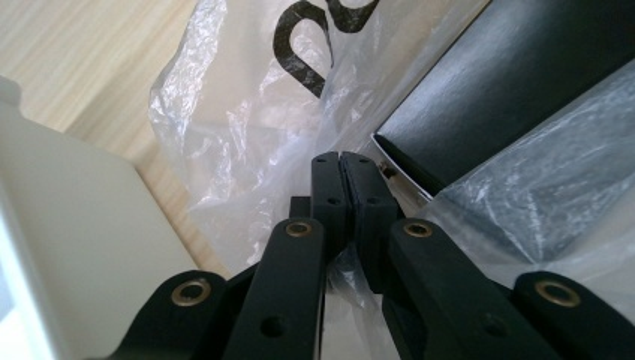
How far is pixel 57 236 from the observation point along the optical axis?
9.5cm

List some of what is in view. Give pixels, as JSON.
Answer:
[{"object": "black box", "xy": [493, 83]}]

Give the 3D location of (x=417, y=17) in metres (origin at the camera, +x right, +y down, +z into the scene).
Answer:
(0.040, -0.066, 0.131)

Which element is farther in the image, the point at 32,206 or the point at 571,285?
the point at 32,206

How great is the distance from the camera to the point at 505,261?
0.101 metres

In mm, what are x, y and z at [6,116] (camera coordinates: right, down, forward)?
(-114, -23, 118)

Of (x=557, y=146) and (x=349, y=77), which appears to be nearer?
(x=557, y=146)

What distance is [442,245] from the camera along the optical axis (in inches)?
2.77

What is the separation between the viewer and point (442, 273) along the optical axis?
0.201ft

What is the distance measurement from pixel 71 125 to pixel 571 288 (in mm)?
254

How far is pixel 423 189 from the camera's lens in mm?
113

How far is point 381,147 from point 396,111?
0.049ft

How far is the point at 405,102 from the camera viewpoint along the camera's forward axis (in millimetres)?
123

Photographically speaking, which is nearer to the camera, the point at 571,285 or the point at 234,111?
the point at 571,285

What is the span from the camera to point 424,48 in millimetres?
127

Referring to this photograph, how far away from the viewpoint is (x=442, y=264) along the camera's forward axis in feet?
0.210

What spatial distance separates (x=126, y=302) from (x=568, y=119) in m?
0.146

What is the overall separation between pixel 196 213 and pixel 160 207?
2.5cm
